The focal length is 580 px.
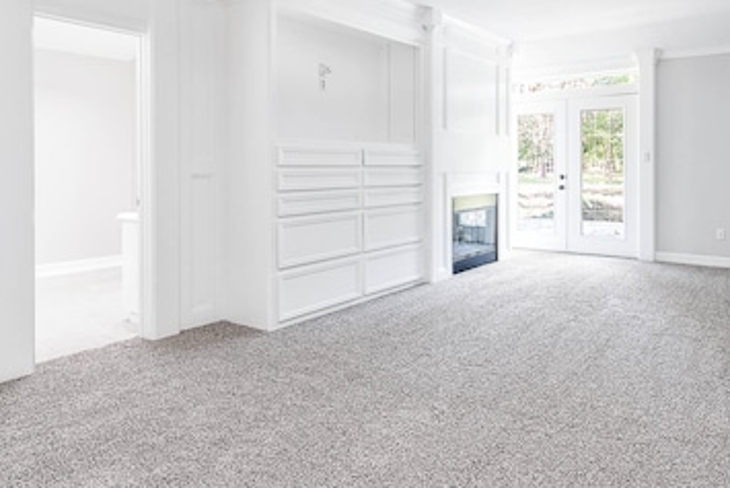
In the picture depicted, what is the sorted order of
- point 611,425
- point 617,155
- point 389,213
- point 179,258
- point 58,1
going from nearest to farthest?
1. point 611,425
2. point 58,1
3. point 179,258
4. point 389,213
5. point 617,155

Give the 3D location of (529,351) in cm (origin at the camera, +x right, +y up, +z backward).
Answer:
(103, -65, -350)

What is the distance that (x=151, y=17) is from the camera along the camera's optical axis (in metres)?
4.02

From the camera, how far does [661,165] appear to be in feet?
20.5

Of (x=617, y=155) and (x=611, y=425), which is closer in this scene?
(x=611, y=425)

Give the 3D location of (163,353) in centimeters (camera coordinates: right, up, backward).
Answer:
(-120, -65, -391)

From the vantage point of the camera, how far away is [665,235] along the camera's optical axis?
633cm

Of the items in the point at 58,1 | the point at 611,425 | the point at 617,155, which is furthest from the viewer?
the point at 617,155

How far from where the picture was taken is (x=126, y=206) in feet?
24.6

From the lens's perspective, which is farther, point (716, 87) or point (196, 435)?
point (716, 87)

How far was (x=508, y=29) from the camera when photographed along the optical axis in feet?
19.1

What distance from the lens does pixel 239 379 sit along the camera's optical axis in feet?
10.9

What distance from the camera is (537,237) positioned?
7.49 metres

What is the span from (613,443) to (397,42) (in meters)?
4.14

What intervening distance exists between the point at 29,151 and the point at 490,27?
4.22 meters

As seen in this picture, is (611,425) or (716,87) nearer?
(611,425)

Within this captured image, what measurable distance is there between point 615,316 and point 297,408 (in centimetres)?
253

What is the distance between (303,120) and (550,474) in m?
3.65

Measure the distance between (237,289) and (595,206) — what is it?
4598mm

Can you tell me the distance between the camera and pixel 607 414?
256 centimetres

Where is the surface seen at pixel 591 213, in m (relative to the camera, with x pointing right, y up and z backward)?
(2.90, 0.39, -6.97)

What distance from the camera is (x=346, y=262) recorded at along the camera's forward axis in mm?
4755

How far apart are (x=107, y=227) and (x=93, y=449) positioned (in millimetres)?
5145
